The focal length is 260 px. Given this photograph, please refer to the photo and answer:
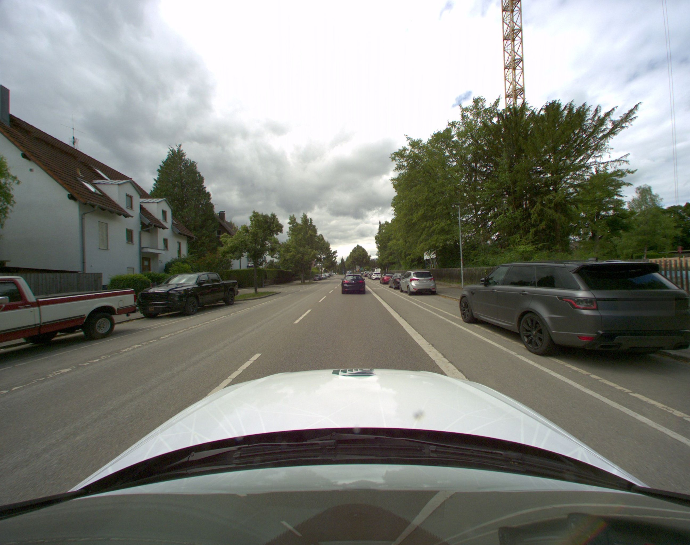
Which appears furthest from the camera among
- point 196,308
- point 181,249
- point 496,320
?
point 181,249

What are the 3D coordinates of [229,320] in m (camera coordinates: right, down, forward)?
(-4.23, 1.73, 9.06)

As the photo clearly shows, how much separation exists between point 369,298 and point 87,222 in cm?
1673

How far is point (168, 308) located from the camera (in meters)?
10.6

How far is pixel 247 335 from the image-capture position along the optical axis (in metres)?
6.61

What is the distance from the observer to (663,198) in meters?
56.4

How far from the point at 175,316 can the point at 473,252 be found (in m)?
18.1

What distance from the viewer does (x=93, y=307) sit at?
7.10 metres

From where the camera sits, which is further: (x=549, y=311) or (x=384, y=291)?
(x=384, y=291)

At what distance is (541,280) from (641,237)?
8091 cm

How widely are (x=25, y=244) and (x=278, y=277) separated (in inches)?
1109

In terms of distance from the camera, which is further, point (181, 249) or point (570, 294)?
point (181, 249)

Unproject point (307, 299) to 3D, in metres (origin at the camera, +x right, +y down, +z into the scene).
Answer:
(-2.53, 1.67, 15.46)

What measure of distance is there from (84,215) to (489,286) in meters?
20.3

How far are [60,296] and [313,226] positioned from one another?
3541cm

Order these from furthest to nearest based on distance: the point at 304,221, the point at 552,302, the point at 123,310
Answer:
the point at 304,221, the point at 123,310, the point at 552,302

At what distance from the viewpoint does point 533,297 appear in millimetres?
4763

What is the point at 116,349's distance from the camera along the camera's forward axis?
236 inches

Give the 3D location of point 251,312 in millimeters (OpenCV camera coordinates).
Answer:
(-4187, 1753, 11000)

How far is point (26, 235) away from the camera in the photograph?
13.9 meters

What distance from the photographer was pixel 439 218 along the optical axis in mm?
24511

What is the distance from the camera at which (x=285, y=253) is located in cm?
4061

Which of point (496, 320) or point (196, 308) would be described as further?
point (196, 308)
